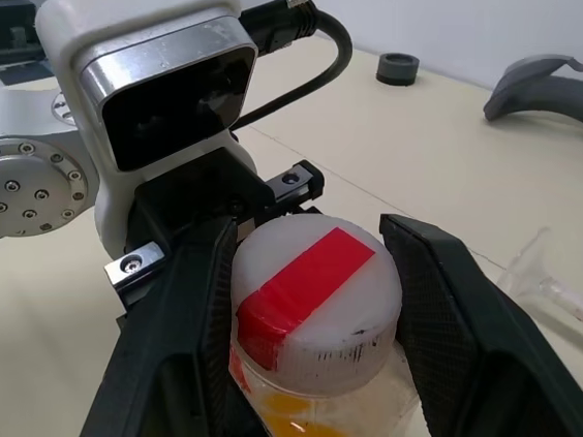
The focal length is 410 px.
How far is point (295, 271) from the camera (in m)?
0.089
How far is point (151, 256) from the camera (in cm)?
12.6
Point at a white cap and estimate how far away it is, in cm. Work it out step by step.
Location: (317, 287)
Edges: (316, 215), (316, 396)
Span in the image = 396 − 215 = 181 px
True span ≈ 4.0 cm
Distance from the camera = focal length × true span / span in the image = 410 × 4.0 / 181 = 9.1 cm
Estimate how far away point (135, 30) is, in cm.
9.9
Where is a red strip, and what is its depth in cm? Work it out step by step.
Location: (276, 308)
Edges: (245, 351), (346, 234)
Span in the image = √((346 − 245)² + (351 − 234)²) = 155 px
True span ≈ 3.4 cm
Distance from the camera = focal length × true span / span in the image = 410 × 3.4 / 155 = 9.0 cm
